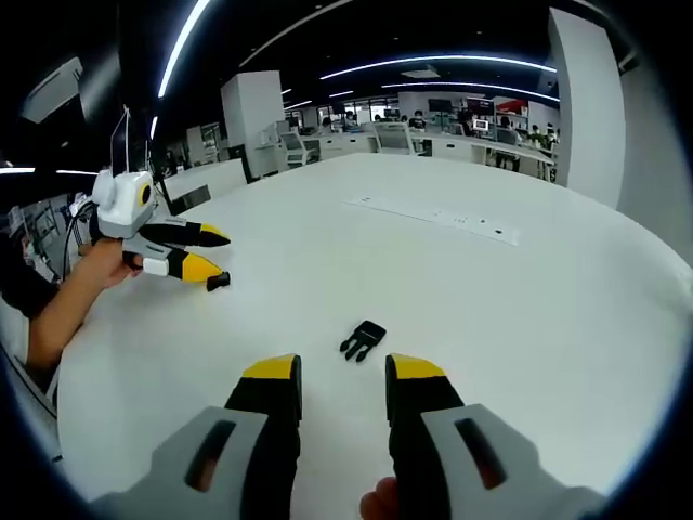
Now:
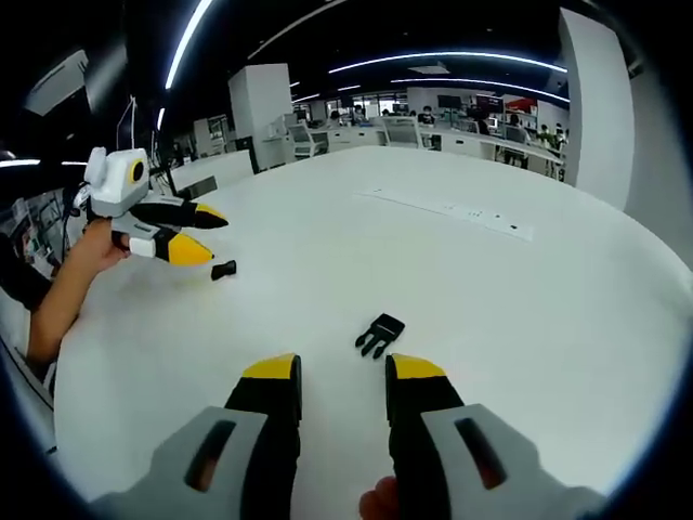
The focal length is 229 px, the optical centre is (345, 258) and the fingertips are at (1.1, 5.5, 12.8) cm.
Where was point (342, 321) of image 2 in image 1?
[331, 327]
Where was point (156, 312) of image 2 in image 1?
[158, 321]
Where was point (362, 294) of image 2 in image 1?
[350, 301]
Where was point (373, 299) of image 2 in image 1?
[360, 306]
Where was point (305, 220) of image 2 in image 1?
[296, 231]
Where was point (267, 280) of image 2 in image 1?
[261, 288]
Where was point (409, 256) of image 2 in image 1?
[395, 264]
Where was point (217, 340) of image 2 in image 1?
[214, 347]
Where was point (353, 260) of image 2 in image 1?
[341, 269]
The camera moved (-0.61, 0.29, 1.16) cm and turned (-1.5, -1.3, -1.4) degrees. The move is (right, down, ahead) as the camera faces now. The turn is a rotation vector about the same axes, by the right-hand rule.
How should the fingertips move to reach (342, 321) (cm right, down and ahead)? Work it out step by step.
Same point in image 1: (331, 327)
Lens distortion: small
With the camera's turn undone = (331, 327) rotated by (1.5, 1.3, 1.4) degrees = (335, 320)
Shift in x = 335 - 342 = -7 px, too small to triangulate
Depth: about 16.0 cm
Right of the camera = (x - centre x) * depth / focal length = (342 - 345) * 16.0 / 229 = -0.2 cm
Down from the camera = (y - centre y) * depth / focal length = (321 - 258) * 16.0 / 229 = 4.4 cm
Offset = (right, down, depth) - fingertips = (-0.2, 4.4, 16.0) - (1.1, 5.5, 12.8) = (-1.3, -1.1, 3.2) cm
Is that point where the fingertips would close? no
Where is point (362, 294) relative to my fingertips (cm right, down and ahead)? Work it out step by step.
Same point in image 1: (350, 301)
Lens distortion: small
With the camera's turn undone = (350, 301) rotated by (1.5, 1.3, 1.4) degrees = (354, 295)
Shift in x = 354 - 362 = -8 px, too small to triangulate
Depth: about 18.2 cm
Right of the camera = (x - centre x) * depth / focal length = (362 - 345) * 18.2 / 229 = 1.4 cm
Down from the camera = (y - centre y) * depth / focal length = (294 - 258) * 18.2 / 229 = 2.9 cm
Offset = (right, down, depth) - fingertips = (1.4, 2.9, 18.2) - (1.1, 5.5, 12.8) = (0.3, -2.6, 5.4) cm
Is that point where the fingertips would close? no
